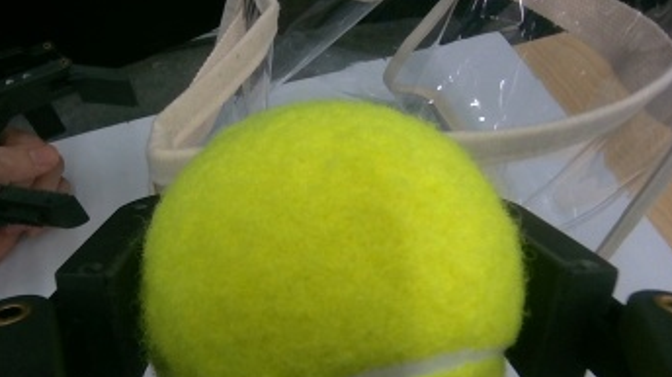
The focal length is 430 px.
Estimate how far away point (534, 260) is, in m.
0.079
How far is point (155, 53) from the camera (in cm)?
126.3
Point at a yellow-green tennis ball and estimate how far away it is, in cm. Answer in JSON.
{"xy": [331, 280], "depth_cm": 5.7}
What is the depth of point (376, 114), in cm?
7.1
